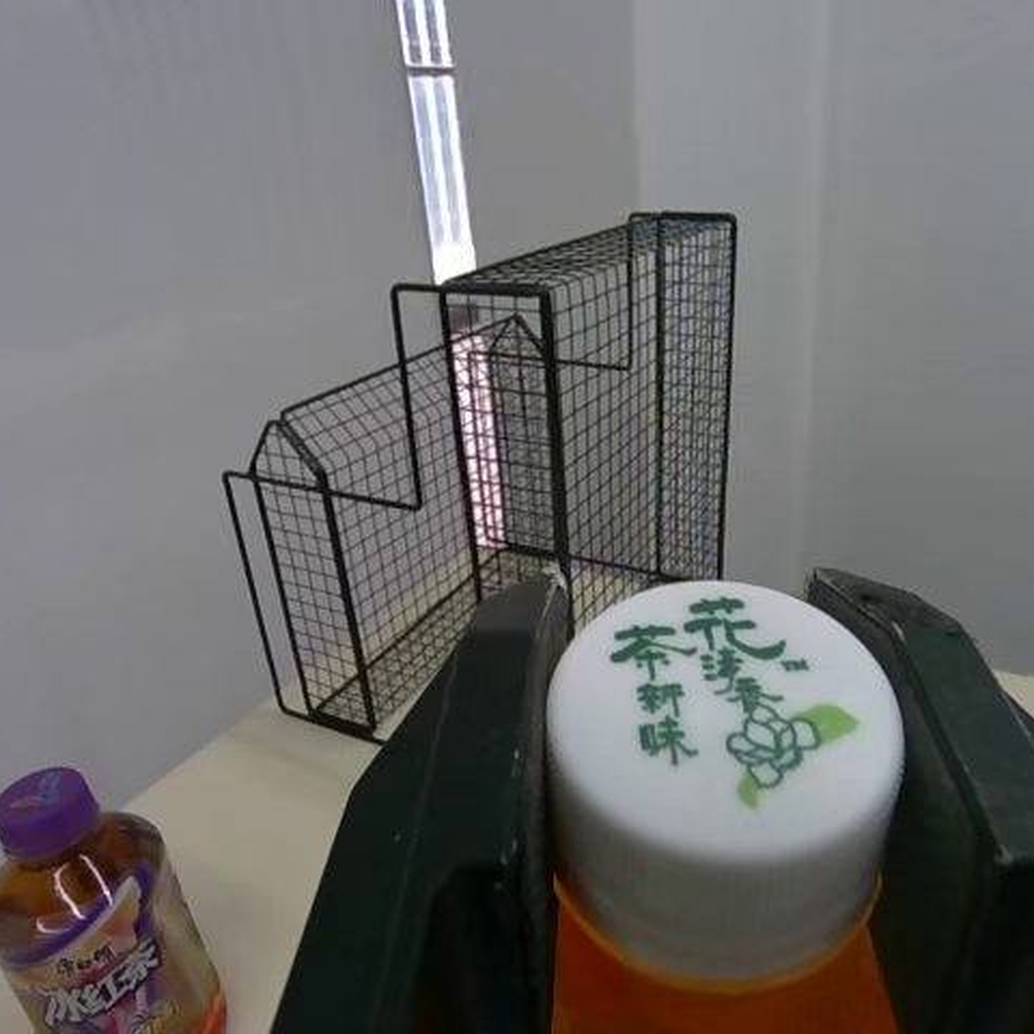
The breadth of the white cap at [727, 752] is about 2.7 cm.
Checking the orange bottle at [89, 931] against the white cap at [727, 752], the one with less depth is the white cap.
